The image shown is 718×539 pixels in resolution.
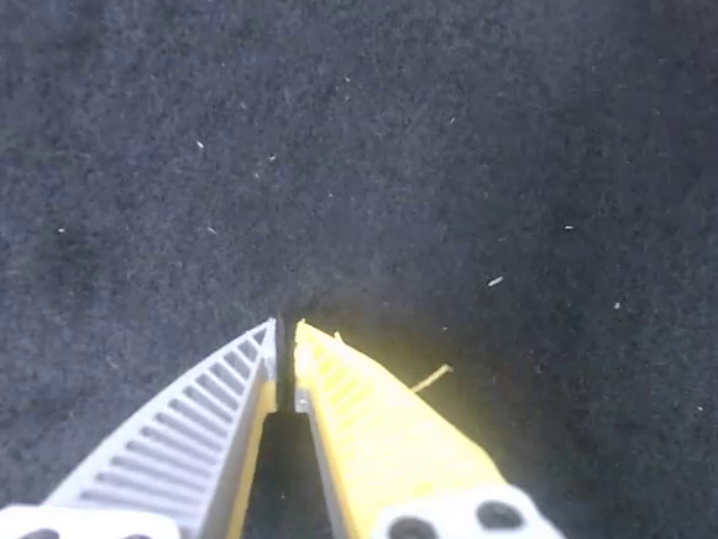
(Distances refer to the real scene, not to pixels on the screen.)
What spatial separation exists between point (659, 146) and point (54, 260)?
154mm

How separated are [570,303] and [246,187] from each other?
0.087m

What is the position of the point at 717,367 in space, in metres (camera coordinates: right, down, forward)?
(0.095, 0.026, 0.153)

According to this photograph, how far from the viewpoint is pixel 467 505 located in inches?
3.07

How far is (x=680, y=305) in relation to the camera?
152 mm

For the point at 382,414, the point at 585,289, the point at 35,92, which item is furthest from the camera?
the point at 585,289

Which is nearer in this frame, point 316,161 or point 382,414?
point 382,414

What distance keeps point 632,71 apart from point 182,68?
11.6cm

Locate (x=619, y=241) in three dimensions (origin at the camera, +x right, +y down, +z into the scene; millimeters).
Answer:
(68, -7, 150)

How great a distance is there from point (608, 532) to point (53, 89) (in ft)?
0.568

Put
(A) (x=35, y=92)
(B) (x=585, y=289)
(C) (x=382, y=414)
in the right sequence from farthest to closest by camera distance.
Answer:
(B) (x=585, y=289)
(A) (x=35, y=92)
(C) (x=382, y=414)

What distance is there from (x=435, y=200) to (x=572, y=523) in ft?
0.289

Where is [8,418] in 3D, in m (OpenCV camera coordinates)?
(-0.078, 0.033, 0.124)

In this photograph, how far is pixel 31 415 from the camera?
0.124 meters

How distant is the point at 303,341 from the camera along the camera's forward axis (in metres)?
0.122

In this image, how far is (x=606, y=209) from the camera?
149mm

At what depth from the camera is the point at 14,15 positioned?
4.96 inches

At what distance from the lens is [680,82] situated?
6.04 inches

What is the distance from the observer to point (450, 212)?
0.467ft

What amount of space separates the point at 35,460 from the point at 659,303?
156 mm

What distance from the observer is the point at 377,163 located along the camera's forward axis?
14.0 centimetres
